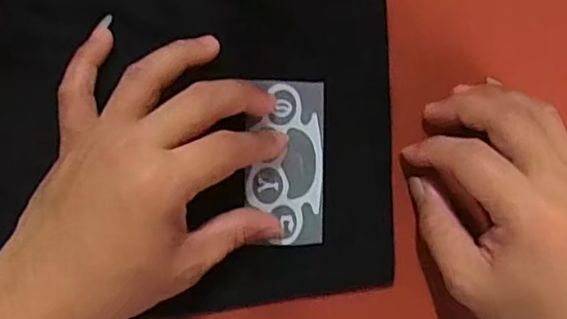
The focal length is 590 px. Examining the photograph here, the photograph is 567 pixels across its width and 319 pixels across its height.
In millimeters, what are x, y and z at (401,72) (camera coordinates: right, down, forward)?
(68, -50, 338)

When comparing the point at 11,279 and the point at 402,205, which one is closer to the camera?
the point at 11,279

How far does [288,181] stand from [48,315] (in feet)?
0.46

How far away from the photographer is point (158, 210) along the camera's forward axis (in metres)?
0.26

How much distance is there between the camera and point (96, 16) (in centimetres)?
31.6

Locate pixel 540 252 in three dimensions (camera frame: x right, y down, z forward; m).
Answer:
(0.117, 0.042, 0.269)

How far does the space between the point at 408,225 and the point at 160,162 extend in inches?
5.82

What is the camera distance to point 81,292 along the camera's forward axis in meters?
0.25

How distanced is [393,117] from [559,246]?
113 mm

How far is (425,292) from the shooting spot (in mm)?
332

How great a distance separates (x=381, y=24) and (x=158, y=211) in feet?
0.55

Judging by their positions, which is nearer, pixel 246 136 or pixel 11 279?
pixel 11 279

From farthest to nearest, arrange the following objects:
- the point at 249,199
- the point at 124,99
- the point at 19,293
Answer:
1. the point at 249,199
2. the point at 124,99
3. the point at 19,293

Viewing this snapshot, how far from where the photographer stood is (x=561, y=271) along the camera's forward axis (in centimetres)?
26.7

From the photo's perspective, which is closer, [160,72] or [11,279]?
[11,279]

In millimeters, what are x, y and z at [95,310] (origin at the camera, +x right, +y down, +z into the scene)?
(-82, 66, 257)

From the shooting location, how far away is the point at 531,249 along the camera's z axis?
0.27 meters

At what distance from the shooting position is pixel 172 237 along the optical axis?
0.27 m

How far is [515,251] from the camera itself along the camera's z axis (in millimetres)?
276

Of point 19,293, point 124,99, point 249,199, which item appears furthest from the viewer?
point 249,199

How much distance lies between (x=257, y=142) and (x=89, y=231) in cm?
9.2

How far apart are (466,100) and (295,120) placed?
0.307 ft

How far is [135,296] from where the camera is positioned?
10.52 inches
